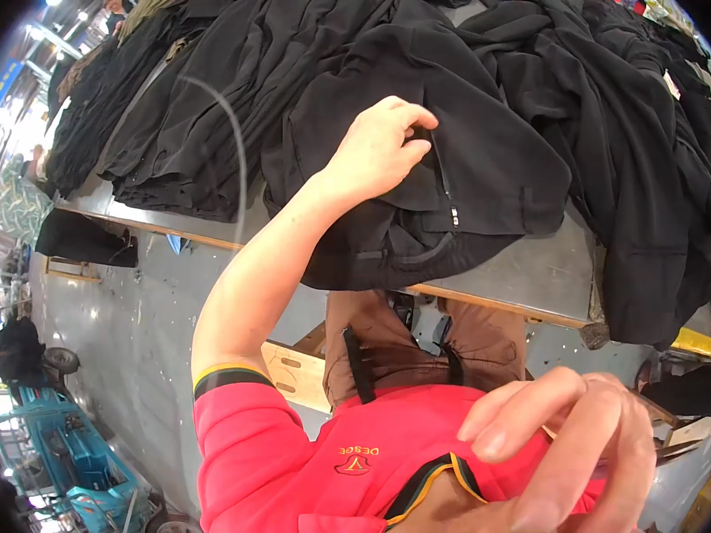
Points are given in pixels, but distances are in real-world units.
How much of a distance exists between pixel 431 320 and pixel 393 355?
2.244ft

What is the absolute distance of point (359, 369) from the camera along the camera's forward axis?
1.456ft

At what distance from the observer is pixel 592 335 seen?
263mm

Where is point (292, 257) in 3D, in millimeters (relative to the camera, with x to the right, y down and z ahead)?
(-52, -8, 224)

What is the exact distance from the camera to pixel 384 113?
0.667ft

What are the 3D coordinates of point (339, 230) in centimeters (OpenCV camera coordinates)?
(-1.7, -3.7, 28.4)

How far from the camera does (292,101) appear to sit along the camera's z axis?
33.1 cm

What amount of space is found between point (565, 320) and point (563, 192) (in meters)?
0.152

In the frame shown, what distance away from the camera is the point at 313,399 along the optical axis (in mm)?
562

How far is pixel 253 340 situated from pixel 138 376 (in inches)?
75.52

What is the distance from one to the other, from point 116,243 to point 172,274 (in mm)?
961

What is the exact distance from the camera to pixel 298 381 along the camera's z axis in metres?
0.592

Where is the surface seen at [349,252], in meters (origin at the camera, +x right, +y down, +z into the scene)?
(-0.006, -0.015, 0.290)

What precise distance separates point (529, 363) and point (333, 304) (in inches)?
37.33

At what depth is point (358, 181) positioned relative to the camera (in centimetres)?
20.7

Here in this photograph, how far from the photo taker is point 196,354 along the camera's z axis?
0.703ft

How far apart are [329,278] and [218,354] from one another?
0.482 feet

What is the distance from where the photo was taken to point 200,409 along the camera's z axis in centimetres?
17.4
